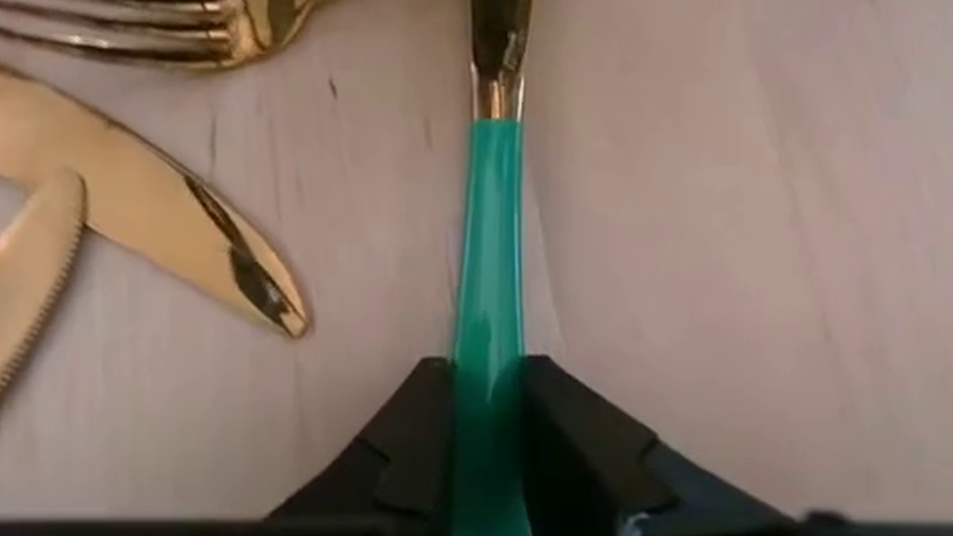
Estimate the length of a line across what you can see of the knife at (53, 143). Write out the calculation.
True size ≈ 1.7 cm
Opposite edges: (29, 187), (77, 102)
Apparent size = √((77 − 29)² + (187 − 102)²) = 98 px
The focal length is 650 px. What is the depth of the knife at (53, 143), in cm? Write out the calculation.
Distance = focal length × true size / apparent size = 650 × 1.7 / 98 = 11.3 cm
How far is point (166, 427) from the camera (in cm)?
10.4
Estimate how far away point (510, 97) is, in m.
0.11
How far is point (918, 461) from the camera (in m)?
0.10
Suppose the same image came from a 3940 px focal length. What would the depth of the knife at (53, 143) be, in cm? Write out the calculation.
Distance = focal length × true size / apparent size = 3940 × 1.7 / 98 = 68.3 cm
